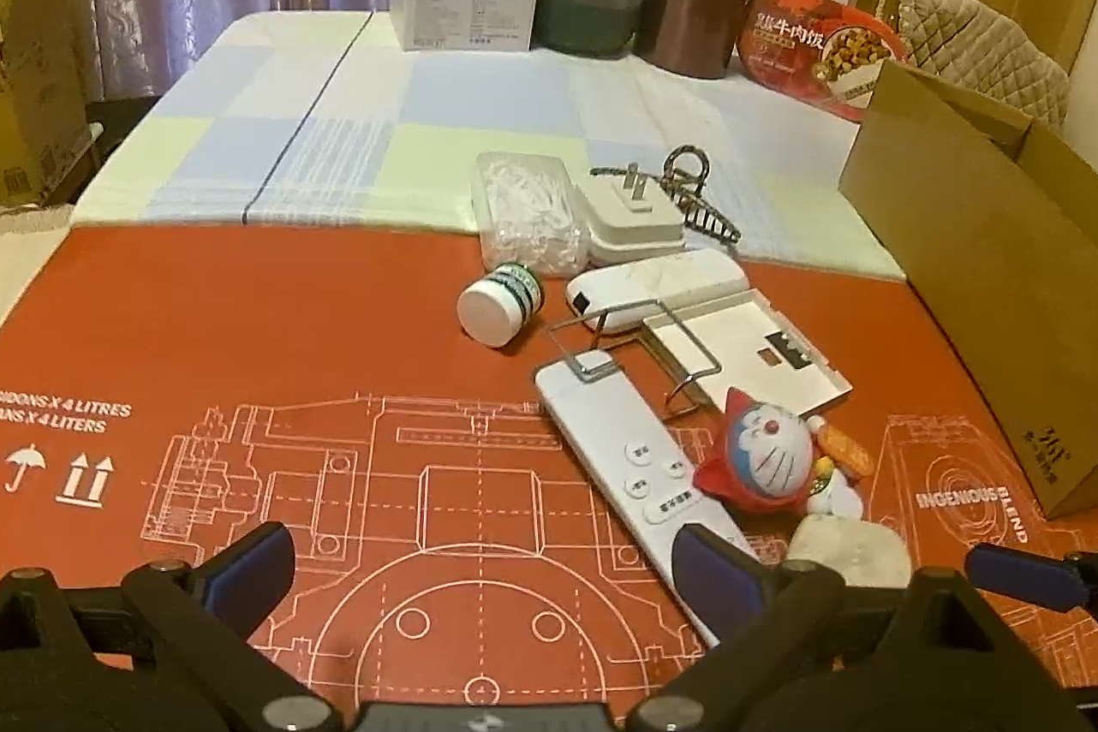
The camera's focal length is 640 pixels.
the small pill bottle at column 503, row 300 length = 1.7 inches.
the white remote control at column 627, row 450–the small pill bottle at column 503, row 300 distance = 3.5 inches.
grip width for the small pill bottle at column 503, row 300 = 1.2 inches.
